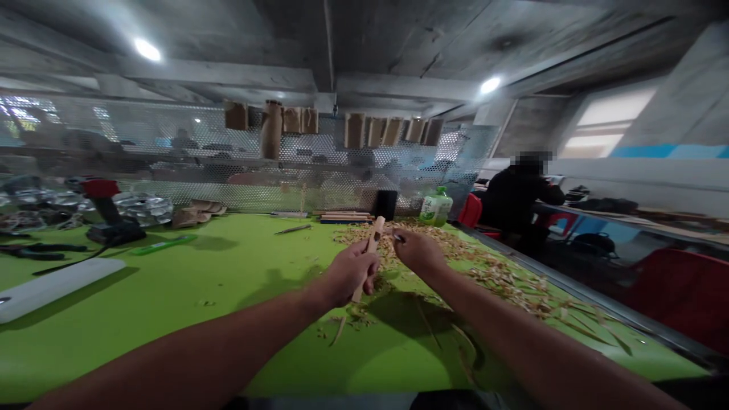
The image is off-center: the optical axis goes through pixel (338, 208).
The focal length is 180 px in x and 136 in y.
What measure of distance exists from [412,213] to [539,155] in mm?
1687

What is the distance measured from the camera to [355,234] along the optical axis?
0.62 metres

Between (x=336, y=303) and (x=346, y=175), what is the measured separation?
1.36 meters

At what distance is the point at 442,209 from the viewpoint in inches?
27.35

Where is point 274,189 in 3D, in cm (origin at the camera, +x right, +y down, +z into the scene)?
(-41.2, -15.9, 115.9)

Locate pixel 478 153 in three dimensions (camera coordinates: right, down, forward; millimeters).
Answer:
(554, -284, 712)

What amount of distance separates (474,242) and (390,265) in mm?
358

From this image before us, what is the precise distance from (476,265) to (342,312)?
15.26 inches

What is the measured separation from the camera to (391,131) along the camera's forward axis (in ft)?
2.12

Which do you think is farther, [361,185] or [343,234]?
[361,185]

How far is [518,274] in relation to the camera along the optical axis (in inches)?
16.86

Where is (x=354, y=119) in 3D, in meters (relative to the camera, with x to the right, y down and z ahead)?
(0.056, -0.399, 0.613)

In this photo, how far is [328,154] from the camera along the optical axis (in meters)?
3.30

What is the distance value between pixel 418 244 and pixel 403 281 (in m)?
0.14

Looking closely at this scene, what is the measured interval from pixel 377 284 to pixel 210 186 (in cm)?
118.2

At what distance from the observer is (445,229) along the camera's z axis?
68.9 centimetres

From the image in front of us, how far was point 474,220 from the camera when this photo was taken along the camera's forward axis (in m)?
1.59

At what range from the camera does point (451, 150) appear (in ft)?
2.33

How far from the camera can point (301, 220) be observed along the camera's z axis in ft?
2.34
